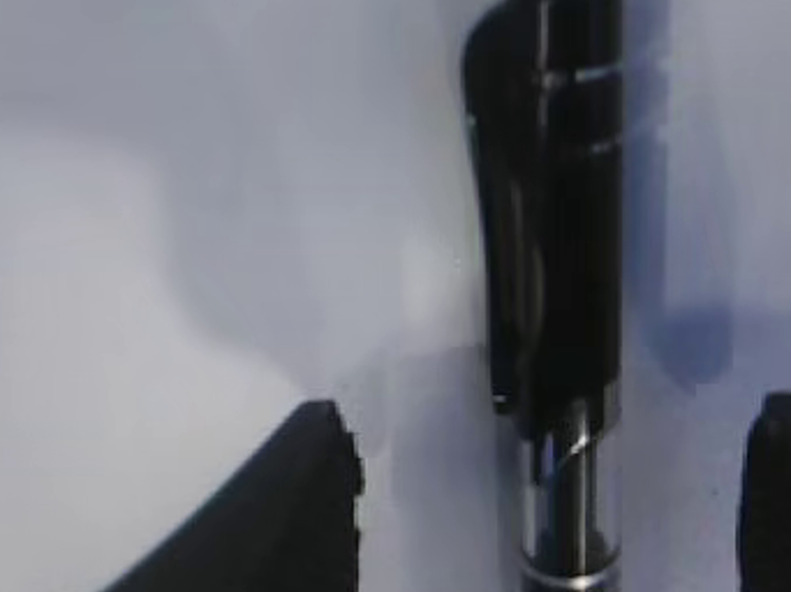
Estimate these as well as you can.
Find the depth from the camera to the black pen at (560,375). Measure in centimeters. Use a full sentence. The distance from the camera to the black pen at (560,375) is 12.0 centimetres.
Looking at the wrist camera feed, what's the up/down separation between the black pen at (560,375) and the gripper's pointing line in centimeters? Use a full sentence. Measured in the wrist cam image, the black pen at (560,375)'s vertical distance from the end effector's aim line is 0.6 centimetres up.
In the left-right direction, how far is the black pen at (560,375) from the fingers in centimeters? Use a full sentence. Laterally, the black pen at (560,375) lies away from the gripper tips by 0.2 centimetres right.
